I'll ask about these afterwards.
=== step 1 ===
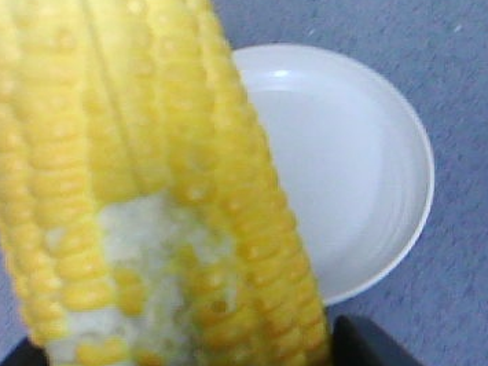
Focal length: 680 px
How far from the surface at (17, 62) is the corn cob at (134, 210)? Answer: 2.5 cm
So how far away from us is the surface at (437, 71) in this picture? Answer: 51.1 cm
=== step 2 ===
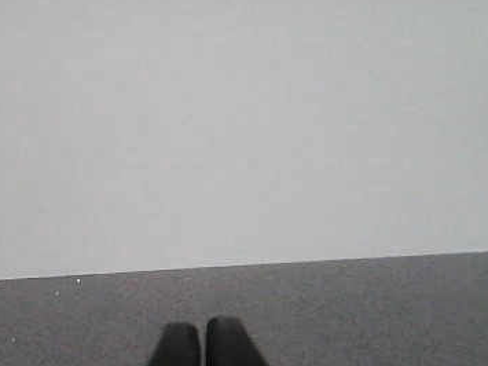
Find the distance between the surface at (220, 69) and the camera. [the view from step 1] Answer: 9.9 cm
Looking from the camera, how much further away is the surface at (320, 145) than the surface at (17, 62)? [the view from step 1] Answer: 37.9 cm
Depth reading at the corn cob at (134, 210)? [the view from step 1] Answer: 9.2 cm
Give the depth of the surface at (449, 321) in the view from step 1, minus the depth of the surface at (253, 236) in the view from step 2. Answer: -29.1 cm
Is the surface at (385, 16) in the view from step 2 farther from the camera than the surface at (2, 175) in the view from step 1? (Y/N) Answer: Y
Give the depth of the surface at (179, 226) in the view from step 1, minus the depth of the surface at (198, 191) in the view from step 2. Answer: -59.3 cm
